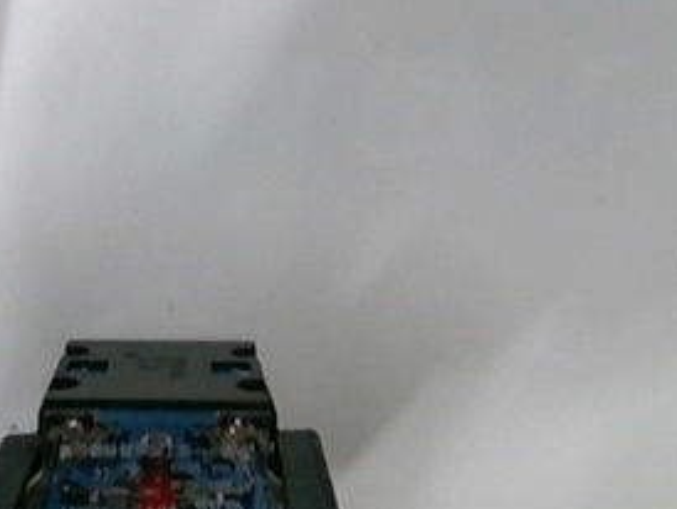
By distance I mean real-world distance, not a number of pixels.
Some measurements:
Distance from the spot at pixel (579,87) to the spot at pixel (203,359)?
155 millimetres
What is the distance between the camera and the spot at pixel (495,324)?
282 millimetres
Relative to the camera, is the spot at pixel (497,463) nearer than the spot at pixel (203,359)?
No
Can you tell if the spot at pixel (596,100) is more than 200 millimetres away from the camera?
Yes
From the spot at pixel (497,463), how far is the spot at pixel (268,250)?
94 millimetres
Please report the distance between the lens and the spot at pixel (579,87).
271 millimetres
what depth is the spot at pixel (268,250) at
264 millimetres
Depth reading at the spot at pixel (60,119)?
248 millimetres
